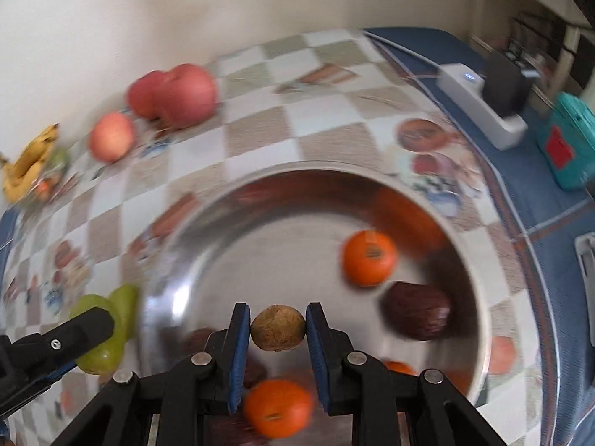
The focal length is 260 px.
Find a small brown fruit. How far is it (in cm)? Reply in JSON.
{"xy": [279, 327], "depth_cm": 10.9}
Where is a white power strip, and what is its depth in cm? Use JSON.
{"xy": [456, 79], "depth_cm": 18.5}
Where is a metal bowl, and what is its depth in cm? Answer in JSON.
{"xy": [265, 242], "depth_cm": 19.6}
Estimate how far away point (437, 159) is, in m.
0.177
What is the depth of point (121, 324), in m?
0.166
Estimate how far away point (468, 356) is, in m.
0.108
